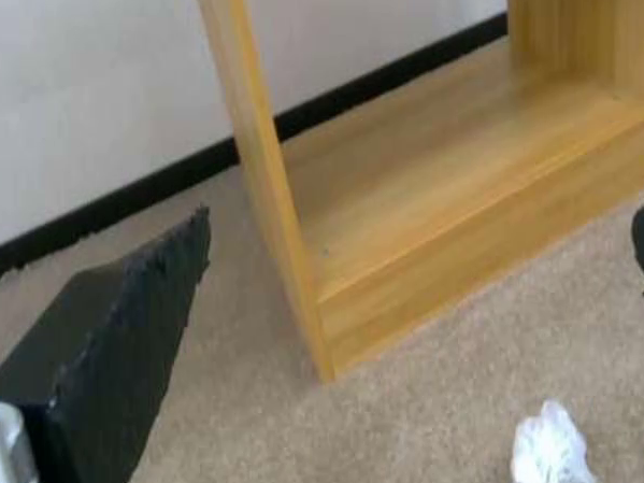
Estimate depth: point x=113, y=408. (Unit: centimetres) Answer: About 9.0 cm.
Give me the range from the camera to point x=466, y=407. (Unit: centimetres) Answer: About 50.9 cm.
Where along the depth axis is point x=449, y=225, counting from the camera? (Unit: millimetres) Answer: About 575 mm.
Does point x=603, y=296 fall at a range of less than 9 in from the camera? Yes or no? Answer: No.
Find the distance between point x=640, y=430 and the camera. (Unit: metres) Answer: About 0.438 m.
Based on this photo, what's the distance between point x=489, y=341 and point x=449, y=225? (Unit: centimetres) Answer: About 10.5 cm.
